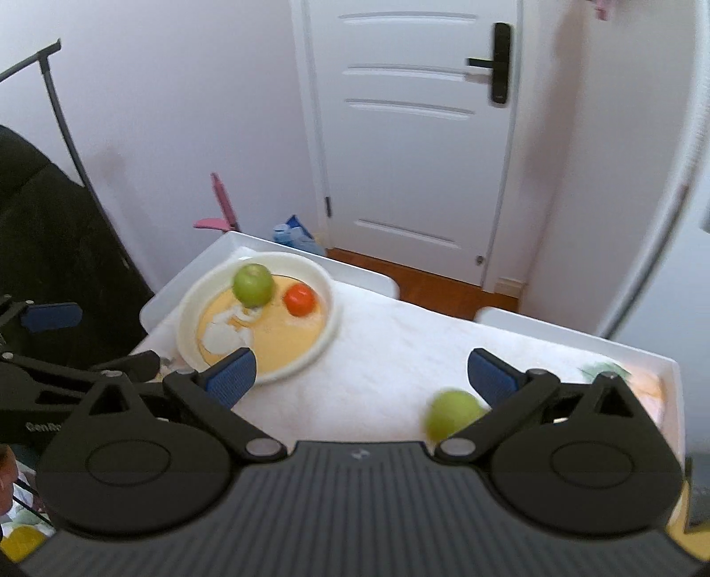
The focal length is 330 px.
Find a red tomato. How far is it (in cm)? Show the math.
Location: (299, 299)
Edges: (292, 285), (307, 314)
Size in pixels = √((307 - 292)² + (314 - 285)²) = 33 px
Actual size ≈ 3.8 cm
Distance = focal length × actual size / size in pixels = 330 × 3.8 / 33 = 38.0 cm
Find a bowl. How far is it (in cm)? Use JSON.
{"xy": [297, 267], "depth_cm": 43.3}
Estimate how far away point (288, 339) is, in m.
0.369
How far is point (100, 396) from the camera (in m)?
0.063
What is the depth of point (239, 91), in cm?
92.2
